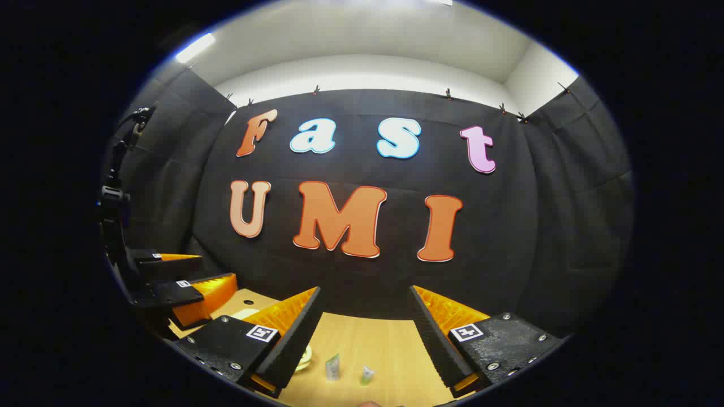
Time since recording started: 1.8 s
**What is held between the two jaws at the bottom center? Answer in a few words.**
Nothing

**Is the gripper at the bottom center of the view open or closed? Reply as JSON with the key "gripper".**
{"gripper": "open"}

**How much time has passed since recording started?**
1.8 seconds have passed since recording started.

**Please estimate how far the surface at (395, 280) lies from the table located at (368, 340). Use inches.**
11.7 inches

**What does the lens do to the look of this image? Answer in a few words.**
Fisheye distortion with dark, black corners

